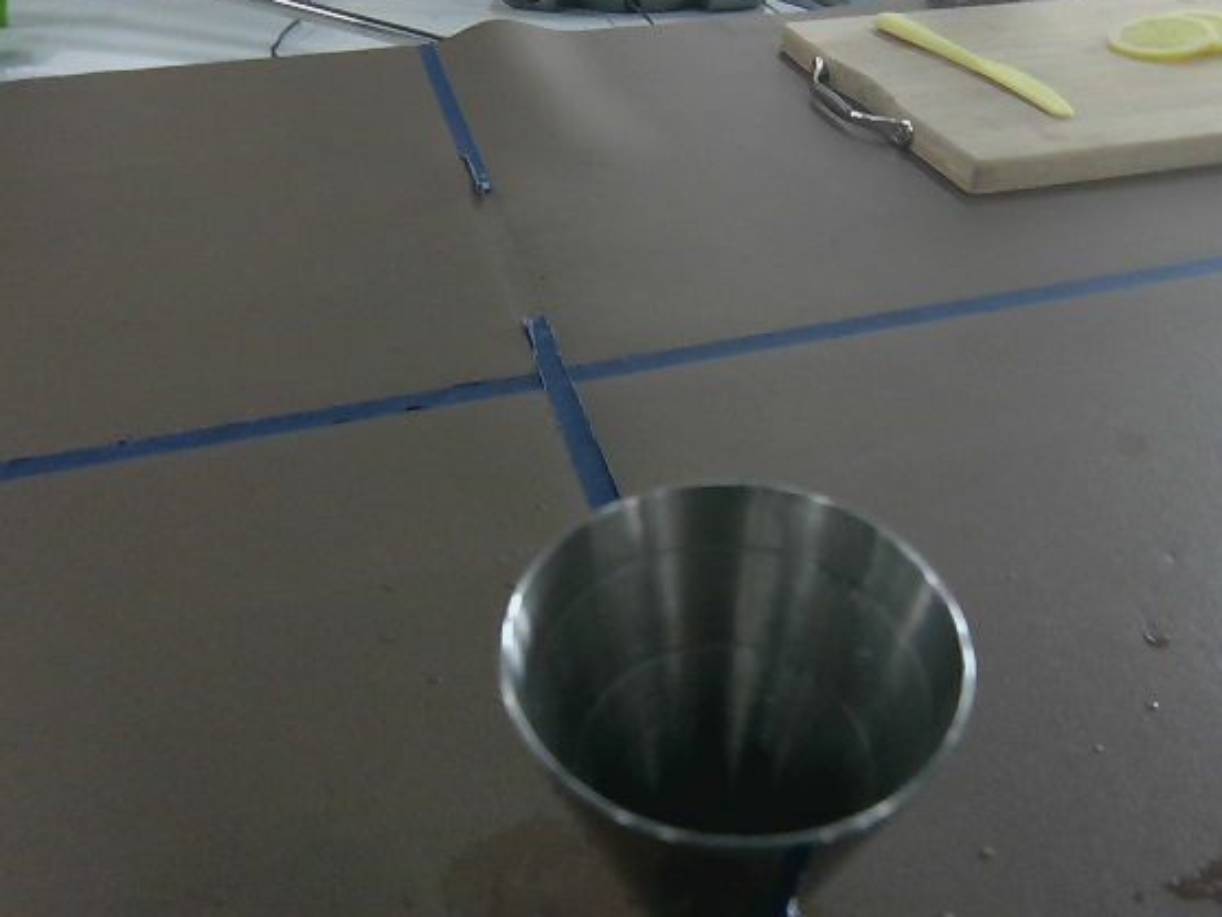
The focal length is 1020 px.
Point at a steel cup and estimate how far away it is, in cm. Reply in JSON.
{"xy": [670, 643], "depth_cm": 18.7}
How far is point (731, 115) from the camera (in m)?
0.550
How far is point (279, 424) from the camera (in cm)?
32.6
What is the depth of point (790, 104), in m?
0.566
